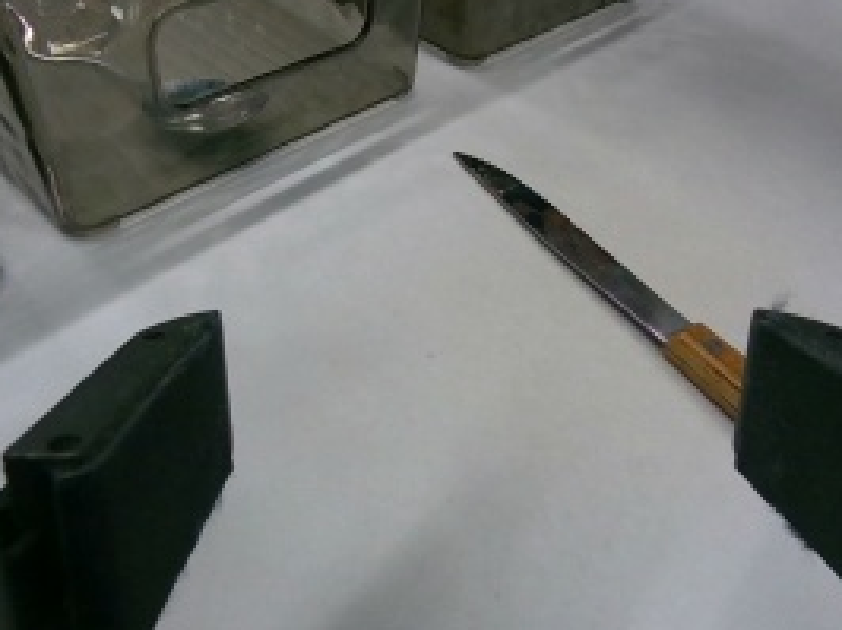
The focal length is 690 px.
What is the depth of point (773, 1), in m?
0.406
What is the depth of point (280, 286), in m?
0.198
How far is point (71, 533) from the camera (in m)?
0.062
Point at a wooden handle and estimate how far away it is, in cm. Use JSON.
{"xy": [697, 352], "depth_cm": 18.8}
